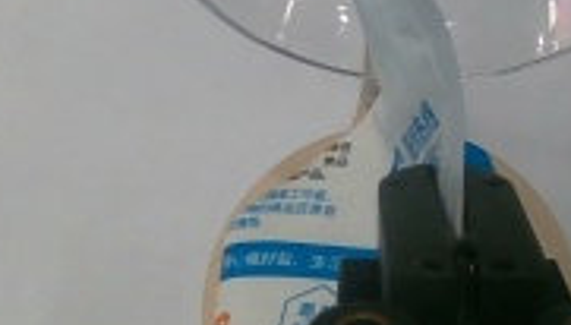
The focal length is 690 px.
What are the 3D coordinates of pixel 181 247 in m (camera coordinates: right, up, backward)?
(-0.035, -0.030, -0.242)

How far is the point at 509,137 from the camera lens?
0.239 m

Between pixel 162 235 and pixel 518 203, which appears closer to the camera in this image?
pixel 518 203

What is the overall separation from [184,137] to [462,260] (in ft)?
0.567

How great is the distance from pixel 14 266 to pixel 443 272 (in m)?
0.200

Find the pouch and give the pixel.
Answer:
(421, 121)

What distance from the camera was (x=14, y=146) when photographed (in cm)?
25.8

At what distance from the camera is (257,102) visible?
252mm

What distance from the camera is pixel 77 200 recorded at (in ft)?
0.822

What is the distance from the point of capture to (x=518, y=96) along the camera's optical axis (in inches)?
9.56

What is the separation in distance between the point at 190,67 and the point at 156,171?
0.040m

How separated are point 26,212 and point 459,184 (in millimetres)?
188

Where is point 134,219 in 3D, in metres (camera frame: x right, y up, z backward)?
(-0.051, -0.020, -0.247)

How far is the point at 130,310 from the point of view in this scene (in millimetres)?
239

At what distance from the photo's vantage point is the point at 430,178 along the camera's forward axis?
0.117m

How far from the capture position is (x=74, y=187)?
9.91 inches

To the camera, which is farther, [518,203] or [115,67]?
[115,67]
